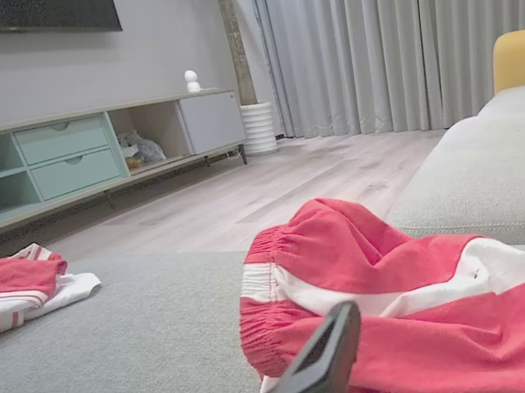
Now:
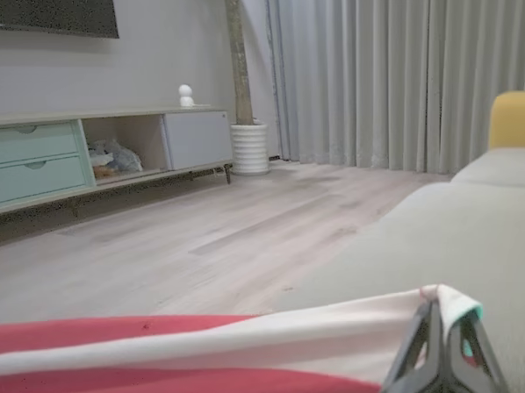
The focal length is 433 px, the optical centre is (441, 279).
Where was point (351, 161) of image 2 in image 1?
[355, 129]
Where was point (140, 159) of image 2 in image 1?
[162, 148]
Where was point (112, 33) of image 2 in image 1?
[115, 26]
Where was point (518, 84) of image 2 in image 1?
[513, 29]
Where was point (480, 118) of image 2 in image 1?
[479, 70]
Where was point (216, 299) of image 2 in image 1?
hidden
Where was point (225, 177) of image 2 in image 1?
[240, 159]
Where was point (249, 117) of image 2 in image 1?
[253, 97]
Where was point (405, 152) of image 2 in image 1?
[407, 112]
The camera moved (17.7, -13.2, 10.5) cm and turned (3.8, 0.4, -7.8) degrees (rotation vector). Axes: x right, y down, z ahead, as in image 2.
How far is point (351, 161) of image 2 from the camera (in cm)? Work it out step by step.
In image 1: (355, 129)
Lens distortion: small
With the camera's turn undone = (355, 129) rotated by (-3.8, -0.4, 7.8) degrees = (373, 150)
Disparity in x = 373 - 351 = 22 px
Pixels from centre = 373 - 441 = -68 px
Depth = (focal length × move right - pixels from centre × move ahead) / disparity = (433 × 17.7 - (-68) × 10.5) / 22 = (7664.1 - (-714)) / 22 = 8378.1 / 22 = 380.8 cm
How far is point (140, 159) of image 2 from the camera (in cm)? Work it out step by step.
In image 1: (162, 148)
Lens distortion: small
With the camera's turn undone = (162, 148) rotated by (-3.8, -0.4, 7.8) degrees = (182, 142)
Disparity in x = 182 - 140 = 42 px
Pixels from centre = 182 - 441 = -259 px
Depth = (focal length × move right - pixels from centre × move ahead) / disparity = (433 × 17.7 - (-259) × 10.5) / 42 = (7664.1 - (-2719.5)) / 42 = 10383.6 / 42 = 247.2 cm
